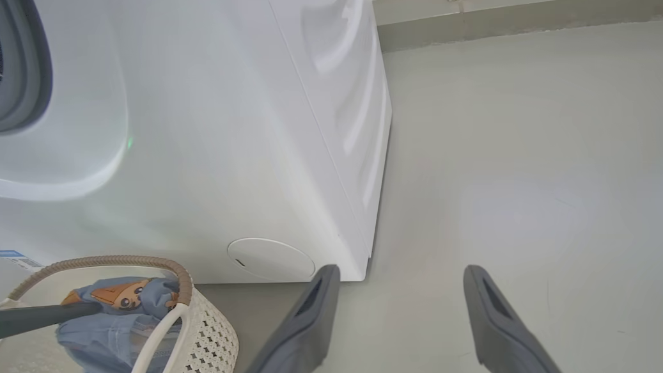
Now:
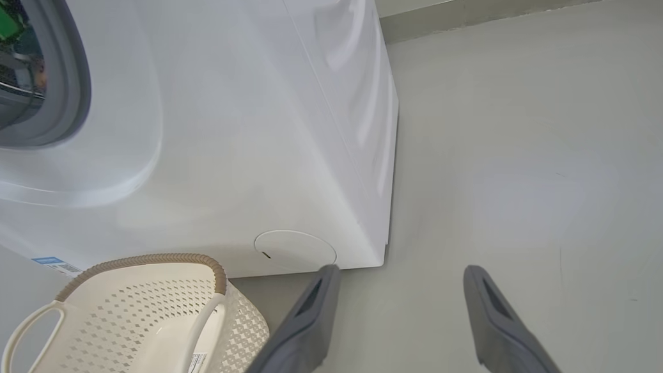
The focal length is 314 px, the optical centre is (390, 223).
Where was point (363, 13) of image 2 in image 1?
[359, 18]
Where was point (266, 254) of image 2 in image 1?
[239, 262]
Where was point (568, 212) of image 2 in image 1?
[558, 235]
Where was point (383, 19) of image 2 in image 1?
[381, 27]
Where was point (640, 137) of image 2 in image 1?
[633, 163]
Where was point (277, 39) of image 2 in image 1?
[258, 33]
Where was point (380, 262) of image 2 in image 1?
[361, 277]
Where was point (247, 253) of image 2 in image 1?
[219, 259]
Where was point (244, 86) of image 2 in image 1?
[218, 82]
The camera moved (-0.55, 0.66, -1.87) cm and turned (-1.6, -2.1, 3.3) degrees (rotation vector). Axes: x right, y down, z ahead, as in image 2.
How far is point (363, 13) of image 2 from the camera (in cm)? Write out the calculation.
In image 1: (359, 18)
Lens distortion: small
Corrected for the turn = (359, 18) rotated by (1.6, 2.1, -3.3) degrees = (358, 8)
Shift in x = 358 - 363 = -5 px, too small to triangulate
Estimated depth ≈ 44.4 cm
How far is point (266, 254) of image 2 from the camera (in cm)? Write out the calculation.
In image 1: (239, 262)
Lens distortion: small
Corrected for the turn = (239, 262) rotated by (1.6, 2.1, -3.3) degrees = (256, 261)
Shift in x = 256 - 266 = -10 px
Pixels from centre = 256 - 390 = -134 px
Depth = (focal length × move right - pixels from centre × move ahead) / shift = (314 × (-0.55) - (-134) × (-1.87)) / (-10) = (-172.7 - 250.58) / (-10) = -423.28 / (-10) = 42.3 cm
